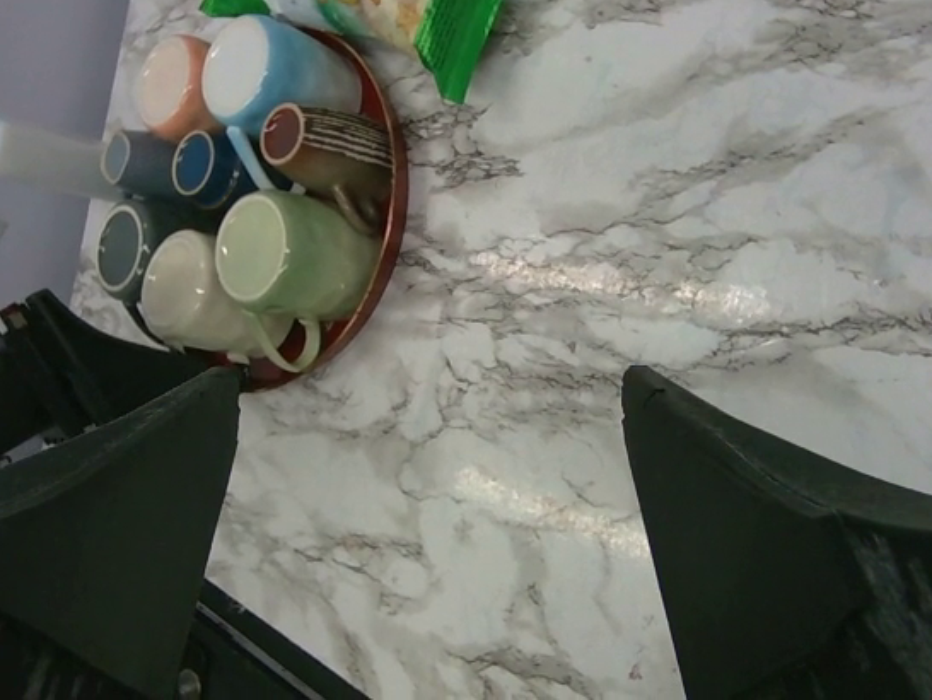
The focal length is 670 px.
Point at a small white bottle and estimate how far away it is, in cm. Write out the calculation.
Pixel: (31, 154)
Edges: (28, 181), (42, 130)
Span in pixels = √((42 - 28)² + (181 - 130)²) = 53 px
Physical span ≈ 4.4 cm
Depth = focal length · physical span / span in pixels = 670 · 4.4 / 53 = 55.6 cm
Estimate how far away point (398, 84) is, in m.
0.507
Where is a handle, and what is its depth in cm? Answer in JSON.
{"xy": [311, 345], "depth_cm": 50.4}
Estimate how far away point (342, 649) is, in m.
0.485
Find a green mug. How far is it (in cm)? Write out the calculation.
Pixel: (289, 255)
Edges: (217, 247), (375, 264)
Span in pixels = √((375 - 217)² + (264 - 247)²) = 159 px
Physical span ≈ 10.8 cm
Depth = focal length · physical span / span in pixels = 670 · 10.8 / 159 = 45.5 cm
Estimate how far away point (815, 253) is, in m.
0.337
